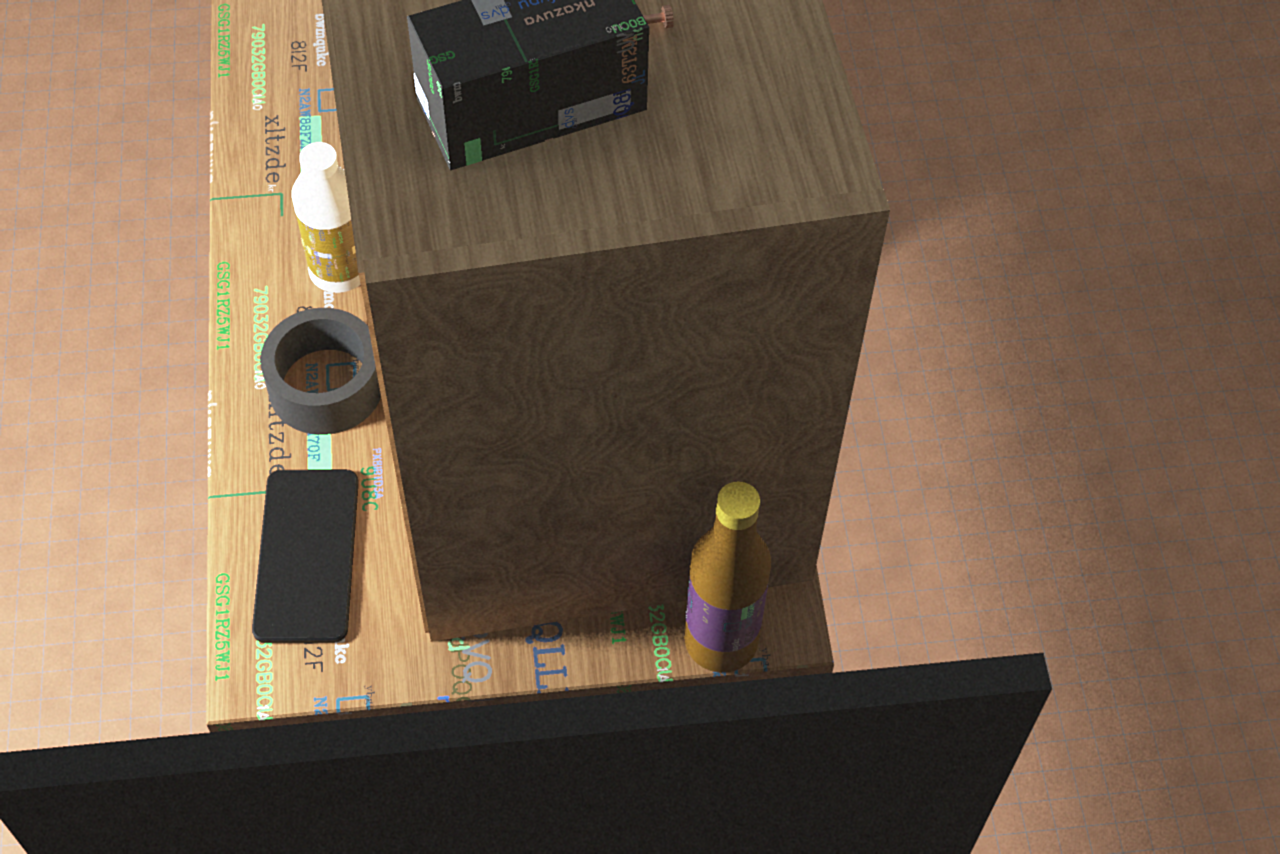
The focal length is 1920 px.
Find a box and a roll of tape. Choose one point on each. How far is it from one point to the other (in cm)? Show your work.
Box: pixel (525, 71), depth ~ 112.3 cm
Roll of tape: pixel (311, 339), depth ~ 167.7 cm
Difference in the image plane ~ 25.7 cm
Depth difference = 167.7 - 112.3 = 55.4 cm
Total distance = sqrt(difference in the image plane**2 + depth difference**2) = sqrt(25.7**2 + 55.4**2) = 61.1 cm
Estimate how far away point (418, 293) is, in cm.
114.4
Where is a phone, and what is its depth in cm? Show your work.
Location: (306, 556)
Edge pixels: (259, 552), (352, 559)
Size in the image = sqrt((352 - 259)**2 + (559 - 552)**2) = 93 px
Real size ~ 7.7 cm
Depth = focal length * real size / size in the image = 1920 * 7.7 / 93 = 159.0 cm
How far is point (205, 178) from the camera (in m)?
2.918
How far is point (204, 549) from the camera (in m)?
2.589
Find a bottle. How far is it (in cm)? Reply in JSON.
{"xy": [325, 220], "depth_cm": 163.7}
